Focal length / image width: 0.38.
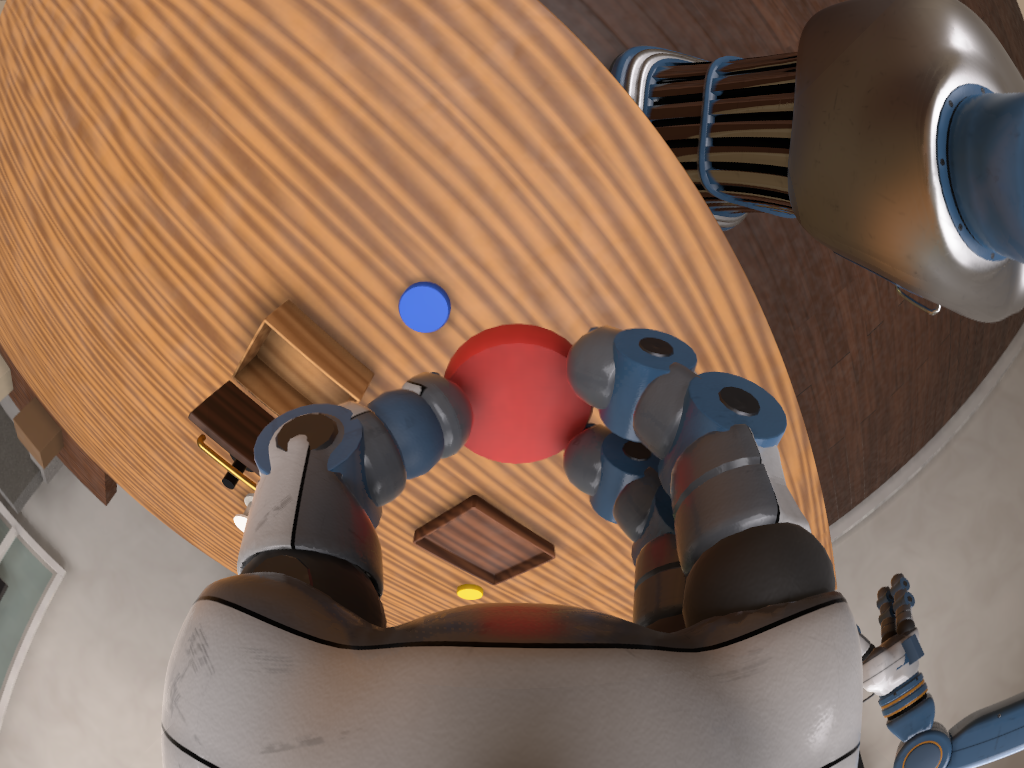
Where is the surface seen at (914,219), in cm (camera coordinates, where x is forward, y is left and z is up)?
(18.0, -34.5, 14.1)

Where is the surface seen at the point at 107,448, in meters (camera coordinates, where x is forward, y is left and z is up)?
(0.461, 0.805, -0.128)

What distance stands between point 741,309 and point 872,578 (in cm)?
318.7

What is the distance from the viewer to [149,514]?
1.775m

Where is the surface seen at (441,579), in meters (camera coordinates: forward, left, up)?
(0.609, 0.123, -0.340)

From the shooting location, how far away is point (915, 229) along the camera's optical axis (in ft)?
0.603

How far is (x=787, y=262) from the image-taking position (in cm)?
118.3

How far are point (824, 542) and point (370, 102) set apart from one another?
110.9cm

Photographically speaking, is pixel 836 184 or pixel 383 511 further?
pixel 383 511

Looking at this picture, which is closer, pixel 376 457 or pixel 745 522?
pixel 745 522

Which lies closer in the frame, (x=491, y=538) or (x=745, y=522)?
(x=745, y=522)

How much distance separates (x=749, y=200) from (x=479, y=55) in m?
0.597

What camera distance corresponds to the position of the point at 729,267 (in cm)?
32.6

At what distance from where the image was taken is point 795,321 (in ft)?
4.319

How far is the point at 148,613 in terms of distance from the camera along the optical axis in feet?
4.507

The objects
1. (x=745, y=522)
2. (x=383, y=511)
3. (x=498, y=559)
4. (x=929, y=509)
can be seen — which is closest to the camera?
(x=745, y=522)

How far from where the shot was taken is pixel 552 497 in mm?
490

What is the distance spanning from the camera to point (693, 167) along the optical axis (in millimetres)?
657

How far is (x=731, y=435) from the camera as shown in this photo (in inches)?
2.40

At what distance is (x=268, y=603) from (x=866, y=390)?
249.4cm

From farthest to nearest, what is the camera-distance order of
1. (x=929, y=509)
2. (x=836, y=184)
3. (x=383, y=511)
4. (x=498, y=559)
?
(x=929, y=509), (x=498, y=559), (x=383, y=511), (x=836, y=184)

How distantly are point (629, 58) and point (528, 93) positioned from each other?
869 mm

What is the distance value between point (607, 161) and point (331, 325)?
0.976 ft
